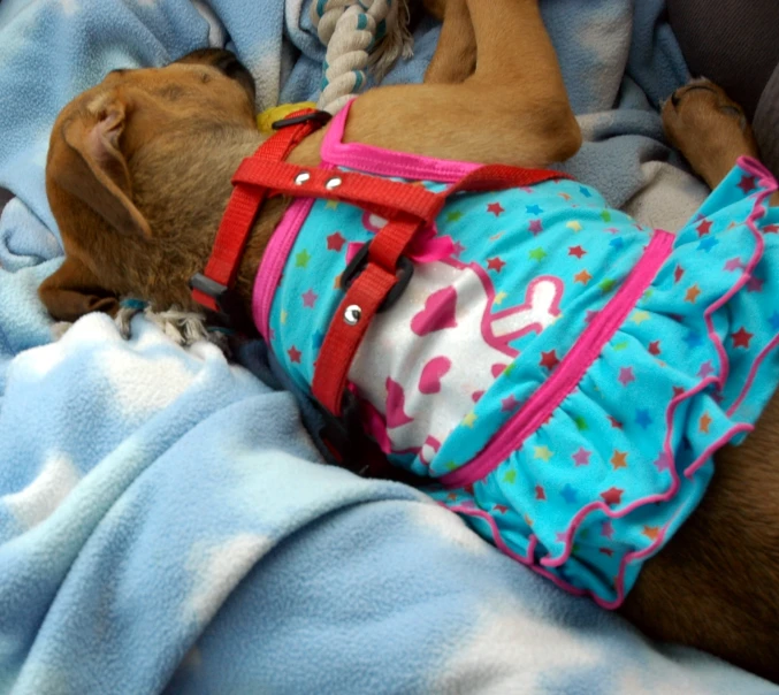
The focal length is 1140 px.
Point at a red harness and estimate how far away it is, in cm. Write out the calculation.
Location: (374, 258)
Opposite edges: (191, 282), (564, 175)
Size in pixels = √((564 - 191)² + (282 - 175)²) = 388 px
Actual size ≈ 20.0 cm
Depth = focal length · actual size / size in pixels = 1140 · 20.0 / 388 = 58.8 cm
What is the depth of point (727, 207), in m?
0.56
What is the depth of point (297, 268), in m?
0.60
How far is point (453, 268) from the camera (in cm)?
57.8
